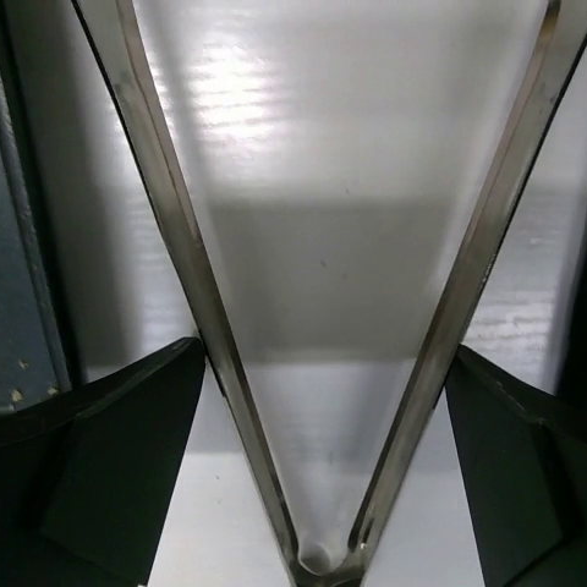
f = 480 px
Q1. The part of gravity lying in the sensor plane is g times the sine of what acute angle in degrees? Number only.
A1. 22

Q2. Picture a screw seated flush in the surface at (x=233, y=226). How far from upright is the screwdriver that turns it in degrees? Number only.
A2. 0

